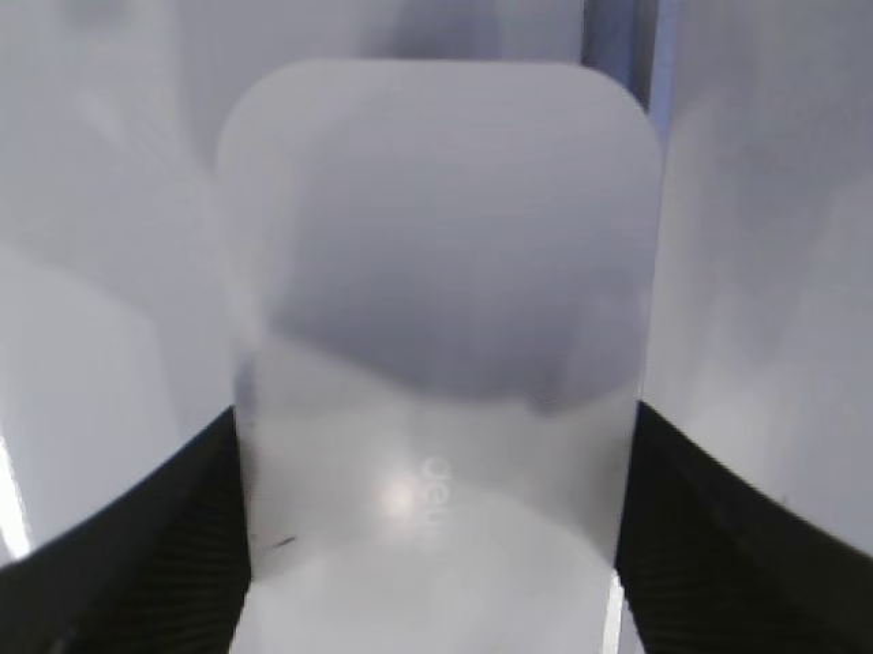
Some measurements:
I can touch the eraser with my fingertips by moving 0 mm to the right, 32 mm up and 13 mm back.
